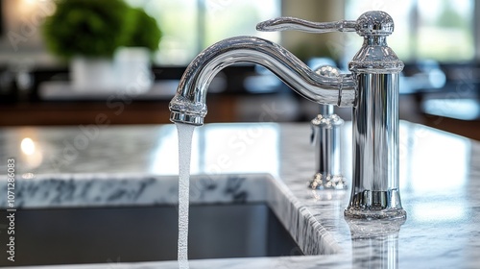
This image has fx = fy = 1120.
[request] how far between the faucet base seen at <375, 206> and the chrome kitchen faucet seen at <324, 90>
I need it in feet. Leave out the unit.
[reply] 0.4
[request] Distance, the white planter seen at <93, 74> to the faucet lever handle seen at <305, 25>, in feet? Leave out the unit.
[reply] 7.9
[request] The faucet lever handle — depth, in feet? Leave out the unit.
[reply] 3.9
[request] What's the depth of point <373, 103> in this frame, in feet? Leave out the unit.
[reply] 3.9
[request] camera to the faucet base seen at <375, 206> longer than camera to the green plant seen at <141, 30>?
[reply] No
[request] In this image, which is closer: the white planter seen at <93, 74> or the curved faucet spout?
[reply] curved faucet spout
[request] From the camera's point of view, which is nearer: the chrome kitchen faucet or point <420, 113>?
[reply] chrome kitchen faucet
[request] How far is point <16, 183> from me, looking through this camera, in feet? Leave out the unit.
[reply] 5.1
